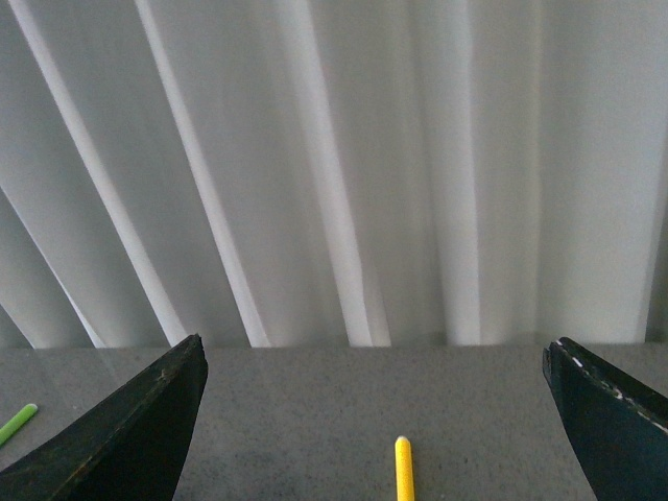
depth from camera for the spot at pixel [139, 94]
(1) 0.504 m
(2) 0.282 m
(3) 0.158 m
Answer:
1
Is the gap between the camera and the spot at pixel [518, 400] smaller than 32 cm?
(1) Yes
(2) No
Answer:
2
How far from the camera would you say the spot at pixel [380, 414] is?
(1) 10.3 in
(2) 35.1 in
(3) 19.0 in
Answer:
3
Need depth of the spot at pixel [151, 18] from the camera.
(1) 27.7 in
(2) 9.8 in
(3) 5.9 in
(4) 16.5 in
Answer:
4
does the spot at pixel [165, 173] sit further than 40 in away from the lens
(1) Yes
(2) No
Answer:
2
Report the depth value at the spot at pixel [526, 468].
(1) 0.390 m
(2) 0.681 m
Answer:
1
